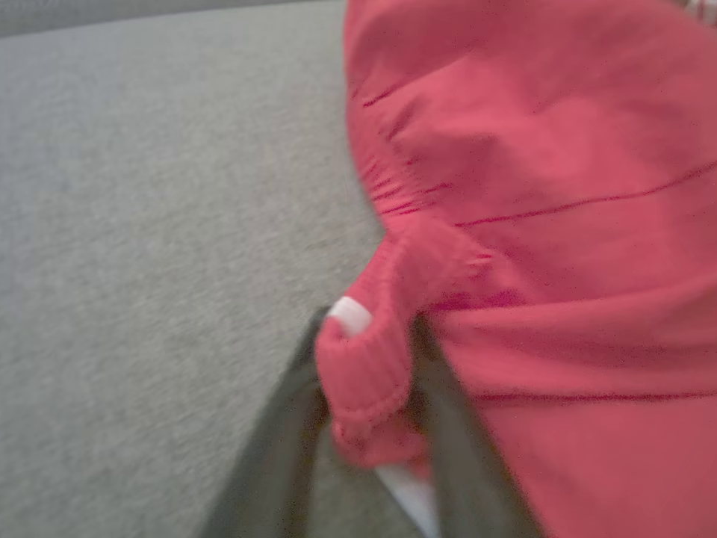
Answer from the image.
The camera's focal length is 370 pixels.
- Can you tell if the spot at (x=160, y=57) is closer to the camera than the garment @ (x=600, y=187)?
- nope
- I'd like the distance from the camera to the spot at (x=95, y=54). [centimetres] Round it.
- 19 centimetres
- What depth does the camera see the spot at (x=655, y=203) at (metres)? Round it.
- 0.08 metres
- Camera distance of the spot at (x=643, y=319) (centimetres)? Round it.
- 8 centimetres
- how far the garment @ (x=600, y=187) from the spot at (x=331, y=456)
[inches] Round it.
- 4 inches
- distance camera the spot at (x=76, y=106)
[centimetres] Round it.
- 16 centimetres
